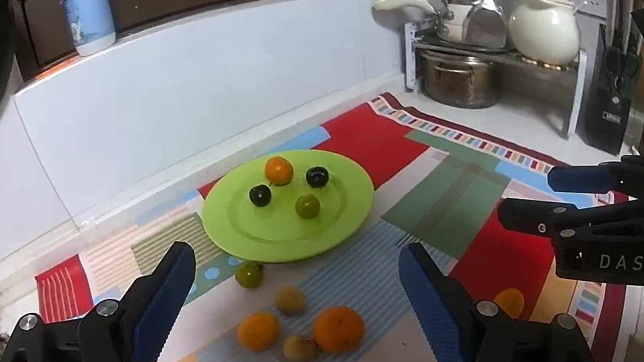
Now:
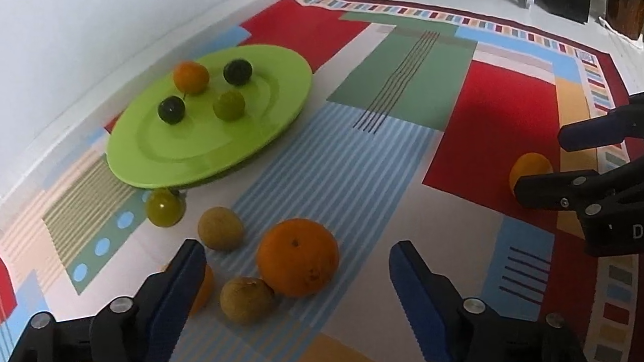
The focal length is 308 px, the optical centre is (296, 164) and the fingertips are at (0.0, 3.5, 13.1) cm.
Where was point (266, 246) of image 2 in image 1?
[321, 318]
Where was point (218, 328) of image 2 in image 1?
out of view
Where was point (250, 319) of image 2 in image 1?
[299, 361]
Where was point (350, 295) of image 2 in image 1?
[365, 359]
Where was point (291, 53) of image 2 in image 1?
[359, 168]
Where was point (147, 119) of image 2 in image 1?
[237, 195]
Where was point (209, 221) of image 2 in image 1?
[284, 294]
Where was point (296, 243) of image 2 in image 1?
[341, 321]
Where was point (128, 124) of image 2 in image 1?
[221, 195]
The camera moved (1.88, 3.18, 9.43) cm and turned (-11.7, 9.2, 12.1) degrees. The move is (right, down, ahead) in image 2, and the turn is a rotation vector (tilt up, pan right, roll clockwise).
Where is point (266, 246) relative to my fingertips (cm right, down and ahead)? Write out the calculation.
Same point in image 1: (321, 318)
Lens distortion: too large to triangulate
Depth ≈ 14.6 cm
Right of the camera = (x - centre x) · depth / focal length = (266 - 296) · 14.6 / 308 = -1.4 cm
Down from the camera = (y - centre y) · depth / focal length = (246 - 164) · 14.6 / 308 = 3.9 cm
Offset = (right, down, depth) - fingertips = (-1.4, 3.9, 14.6) - (0.0, 3.5, 13.1) = (-1.4, 0.4, 1.5) cm
Between the fingers? maybe
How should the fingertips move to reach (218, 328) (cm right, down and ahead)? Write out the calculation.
Same point in image 1: out of view, so can't triangulate
Depth ≈ 15.1 cm
Right of the camera ≈ -4.4 cm
Down from the camera ≈ 9.2 cm
Offset = (right, down, depth) - fingertips = (-4.4, 9.2, 15.1) - (0.0, 3.5, 13.1) = (-4.4, 5.7, 2.0) cm
Between the fingers? no
